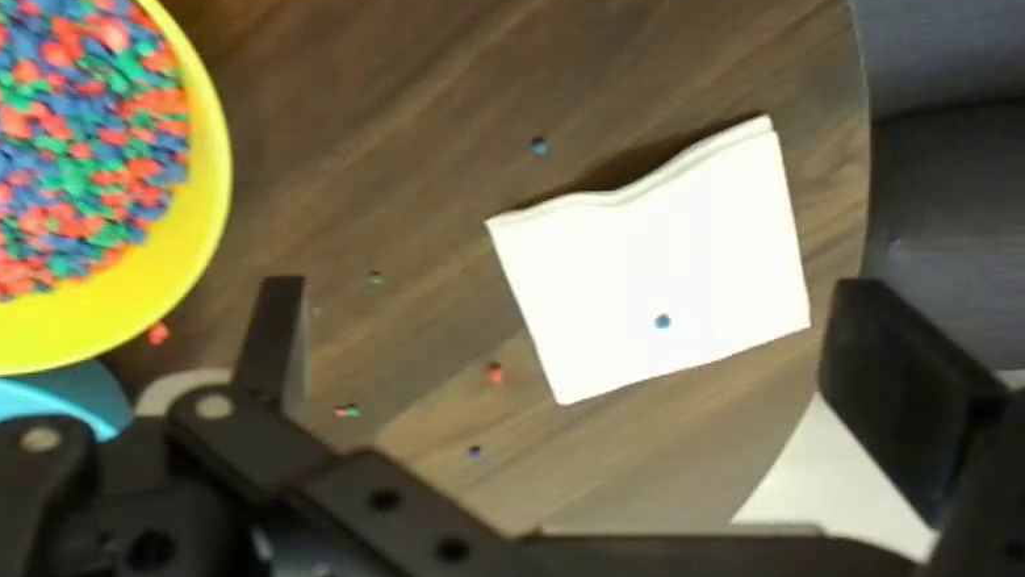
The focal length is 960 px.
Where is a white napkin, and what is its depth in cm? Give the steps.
Pixel: (652, 266)
Edges: (525, 320), (793, 218)
Apparent size = sqrt((793 - 525)^2 + (320 - 218)^2) = 287 px
Real size ≈ 12.1 cm
Distance from the camera = focal length * real size / apparent size = 960 * 12.1 / 287 = 40.5 cm
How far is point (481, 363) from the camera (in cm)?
45.0
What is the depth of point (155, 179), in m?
0.328
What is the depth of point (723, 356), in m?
0.460
